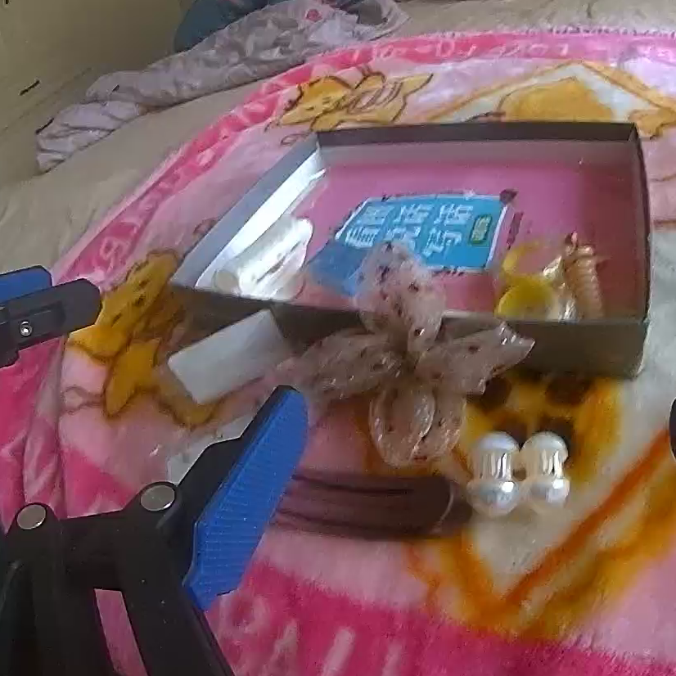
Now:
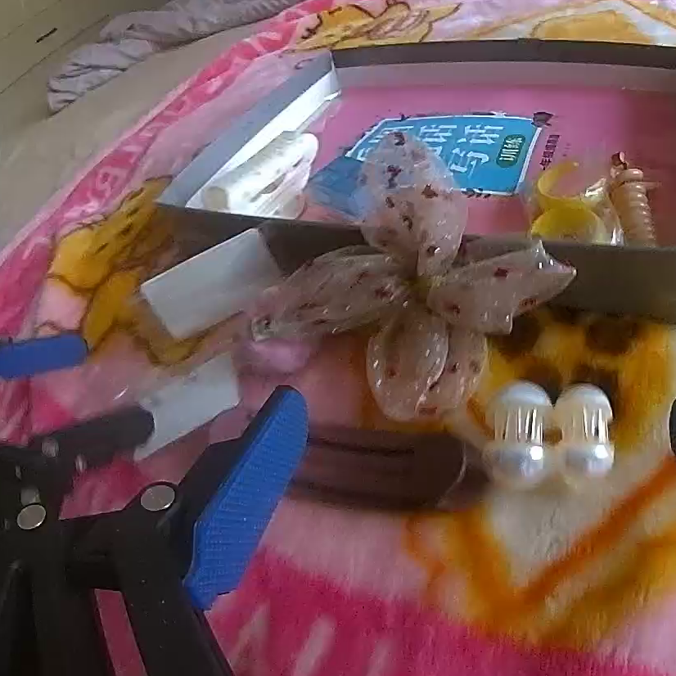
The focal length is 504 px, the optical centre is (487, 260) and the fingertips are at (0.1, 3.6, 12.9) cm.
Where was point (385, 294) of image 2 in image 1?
[382, 366]
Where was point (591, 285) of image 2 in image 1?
[548, 351]
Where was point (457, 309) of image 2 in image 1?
[441, 377]
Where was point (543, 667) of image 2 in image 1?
[524, 655]
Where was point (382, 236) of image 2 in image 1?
[377, 320]
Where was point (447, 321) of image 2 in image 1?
[433, 387]
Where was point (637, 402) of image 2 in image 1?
[590, 443]
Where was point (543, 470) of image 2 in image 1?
[514, 501]
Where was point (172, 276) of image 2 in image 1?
[194, 350]
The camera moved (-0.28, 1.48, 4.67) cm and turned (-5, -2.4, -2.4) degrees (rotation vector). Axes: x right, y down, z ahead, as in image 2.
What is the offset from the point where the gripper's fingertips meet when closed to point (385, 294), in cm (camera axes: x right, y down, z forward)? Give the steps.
In image 1: (382, 366)
Lens distortion: too large to triangulate
Estimated depth ≈ 18.5 cm
Right of the camera = (x - centre x) · depth / focal length = (385 - 487) · 18.5 / 504 = -3.7 cm
Down from the camera = (y - centre y) · depth / focal length = (294 - 260) · 18.5 / 504 = 1.2 cm
From the fingertips = (right, down, depth) - fingertips = (-3.7, 1.2, 18.5) - (0.1, 3.6, 12.9) = (-3.8, -2.4, 5.6) cm
Would closing now pinch that exact spot? no
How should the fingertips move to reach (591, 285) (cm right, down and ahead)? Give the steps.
In image 1: (548, 351)
Lens distortion: small
Corrected for the turn = (548, 351) rotated by (5, 2.4, 2.4) degrees = (566, 309)
Disparity in x = 566 - 591 = -25 px
Pixels from centre = 566 - 487 = 79 px
Depth = (focal length · move right - pixels from centre · move ahead) / disparity = (504 · (-0.28) - 79 · 4.67) / (-25) = (-141.12 - 368.93) / (-25) = -510.05 / (-25) = 20.4 cm
Right of the camera = (x - centre x) · depth / focal length = (591 - 487) · 20.4 / 504 = 4.2 cm
Down from the camera = (y - centre y) · depth / focal length = (285 - 260) · 20.4 / 504 = 1.0 cm
From the fingertips = (right, down, depth) - fingertips = (4.2, 1.0, 20.4) - (0.1, 3.6, 12.9) = (4.1, -2.6, 7.5) cm
Would closing now pinch that exact spot? no
